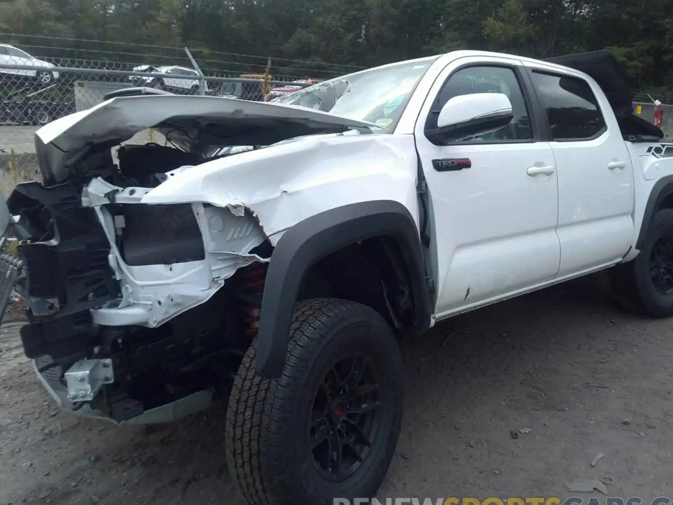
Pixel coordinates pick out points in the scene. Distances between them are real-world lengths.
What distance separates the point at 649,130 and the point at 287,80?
951 cm

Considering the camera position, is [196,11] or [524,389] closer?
[524,389]

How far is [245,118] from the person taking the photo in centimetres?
239

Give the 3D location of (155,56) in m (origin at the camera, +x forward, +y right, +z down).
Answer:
(12.75, -3.96, -4.29)

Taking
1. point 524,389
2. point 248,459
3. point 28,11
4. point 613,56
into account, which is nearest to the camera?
point 248,459

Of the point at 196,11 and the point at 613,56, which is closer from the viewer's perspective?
the point at 613,56

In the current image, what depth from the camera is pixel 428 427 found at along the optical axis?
3141 millimetres

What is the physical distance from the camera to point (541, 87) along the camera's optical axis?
367 centimetres

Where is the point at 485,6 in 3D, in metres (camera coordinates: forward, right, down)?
(37.77, 9.77, -16.11)

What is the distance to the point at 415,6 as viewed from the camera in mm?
40924

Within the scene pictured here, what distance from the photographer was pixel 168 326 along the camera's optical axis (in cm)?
227

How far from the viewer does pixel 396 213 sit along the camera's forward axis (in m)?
2.52

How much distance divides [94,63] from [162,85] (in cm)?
746

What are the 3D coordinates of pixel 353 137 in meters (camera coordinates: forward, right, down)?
(2.58, 0.08, -0.51)

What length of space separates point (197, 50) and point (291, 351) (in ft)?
41.3

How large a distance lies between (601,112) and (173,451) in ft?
11.7

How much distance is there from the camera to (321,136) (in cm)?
269

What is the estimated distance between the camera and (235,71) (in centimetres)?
1180

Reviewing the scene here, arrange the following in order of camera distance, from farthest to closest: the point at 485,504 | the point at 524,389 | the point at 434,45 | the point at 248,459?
the point at 434,45, the point at 524,389, the point at 485,504, the point at 248,459

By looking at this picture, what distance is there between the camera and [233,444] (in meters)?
2.14

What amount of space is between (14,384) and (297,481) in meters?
2.41

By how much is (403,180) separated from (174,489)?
68.7 inches

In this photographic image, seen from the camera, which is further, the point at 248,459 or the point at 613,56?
the point at 613,56
